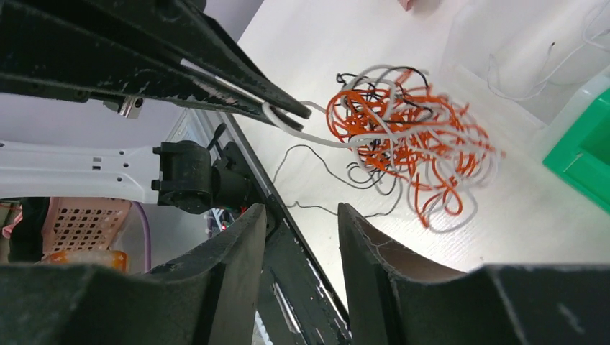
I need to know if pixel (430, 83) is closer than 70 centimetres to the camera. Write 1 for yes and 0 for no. 1
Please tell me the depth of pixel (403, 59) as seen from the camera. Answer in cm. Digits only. 36.8
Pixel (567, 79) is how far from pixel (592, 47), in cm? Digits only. 2.9
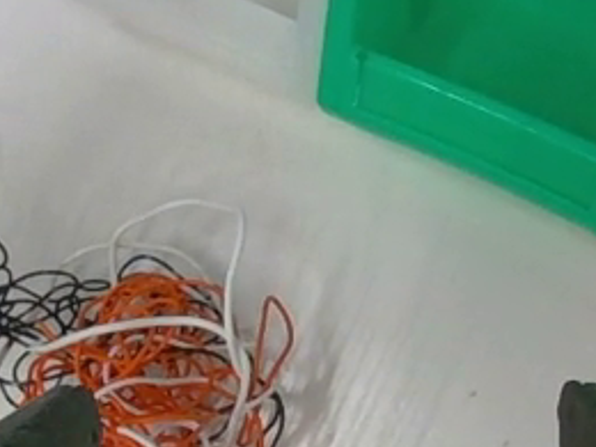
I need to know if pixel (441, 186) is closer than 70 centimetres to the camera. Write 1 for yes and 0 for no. 1
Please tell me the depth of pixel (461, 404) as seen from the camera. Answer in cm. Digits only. 34.3
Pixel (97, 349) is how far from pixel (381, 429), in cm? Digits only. 10.3
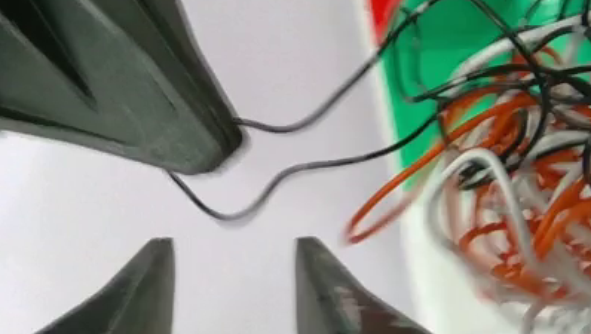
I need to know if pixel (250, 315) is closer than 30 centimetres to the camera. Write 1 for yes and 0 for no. 0
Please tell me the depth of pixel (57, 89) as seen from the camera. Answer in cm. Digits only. 15.3
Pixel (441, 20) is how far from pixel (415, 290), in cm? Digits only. 37.9
